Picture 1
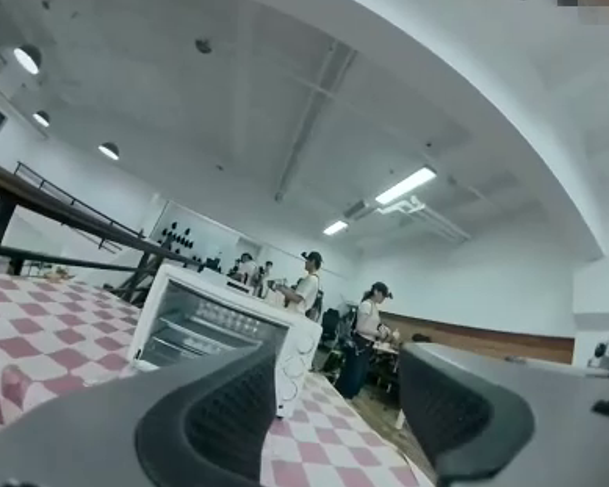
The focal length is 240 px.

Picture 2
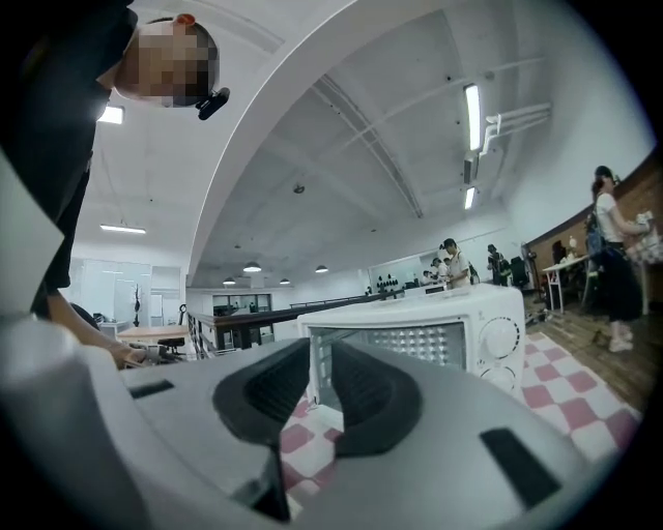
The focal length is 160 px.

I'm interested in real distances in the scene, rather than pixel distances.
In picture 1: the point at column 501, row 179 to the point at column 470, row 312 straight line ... 6.4 ft.
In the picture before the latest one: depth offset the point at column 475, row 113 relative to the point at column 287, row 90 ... -7.0 ft.
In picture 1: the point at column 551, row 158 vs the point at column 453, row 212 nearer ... The point at column 551, row 158.
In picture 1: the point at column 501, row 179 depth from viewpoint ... 8.1 ft.
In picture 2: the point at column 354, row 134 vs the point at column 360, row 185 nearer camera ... The point at column 354, row 134.
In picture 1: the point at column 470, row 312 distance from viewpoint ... 9.3 ft.
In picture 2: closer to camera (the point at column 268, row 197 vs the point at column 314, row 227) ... The point at column 268, row 197.
